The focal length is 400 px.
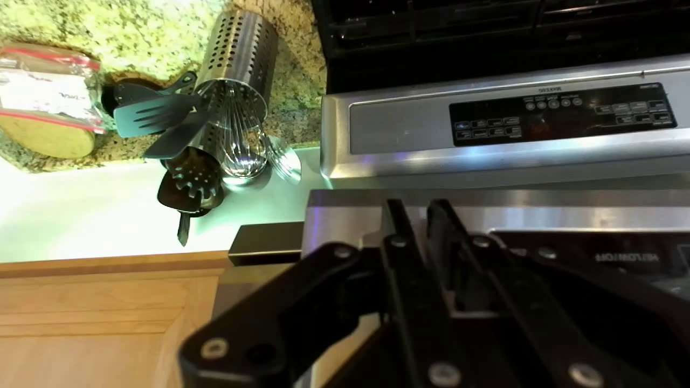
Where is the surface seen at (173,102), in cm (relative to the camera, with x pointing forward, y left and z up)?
(58.7, 25.8, 13.8)

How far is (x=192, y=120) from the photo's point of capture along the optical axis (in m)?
0.639

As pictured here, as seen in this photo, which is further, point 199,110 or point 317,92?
point 317,92

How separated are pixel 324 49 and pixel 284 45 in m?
0.080

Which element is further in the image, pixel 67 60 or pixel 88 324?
pixel 67 60

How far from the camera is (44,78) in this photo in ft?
2.512

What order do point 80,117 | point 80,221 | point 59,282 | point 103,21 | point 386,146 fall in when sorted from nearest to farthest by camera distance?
1. point 59,282
2. point 386,146
3. point 103,21
4. point 80,117
5. point 80,221

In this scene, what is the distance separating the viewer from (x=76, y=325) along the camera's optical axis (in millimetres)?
367

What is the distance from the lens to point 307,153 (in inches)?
33.83

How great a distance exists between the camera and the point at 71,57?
0.775m

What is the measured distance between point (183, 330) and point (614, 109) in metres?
0.661

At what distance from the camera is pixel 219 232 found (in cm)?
79.2

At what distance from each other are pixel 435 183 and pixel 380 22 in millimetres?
314

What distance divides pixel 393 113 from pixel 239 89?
277 mm

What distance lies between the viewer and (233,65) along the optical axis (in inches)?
24.61

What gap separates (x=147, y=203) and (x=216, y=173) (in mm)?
251

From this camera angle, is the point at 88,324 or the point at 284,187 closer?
the point at 88,324

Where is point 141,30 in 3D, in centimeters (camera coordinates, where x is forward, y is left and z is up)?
(74.2, 38.6, 30.9)

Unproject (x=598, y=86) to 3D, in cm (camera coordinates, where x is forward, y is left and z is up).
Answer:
(62.7, -39.7, 17.2)

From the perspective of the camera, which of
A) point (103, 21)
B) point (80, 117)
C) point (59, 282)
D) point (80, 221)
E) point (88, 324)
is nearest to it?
point (88, 324)

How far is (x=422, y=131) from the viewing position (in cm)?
64.7

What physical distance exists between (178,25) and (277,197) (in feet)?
1.211

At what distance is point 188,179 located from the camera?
0.672m
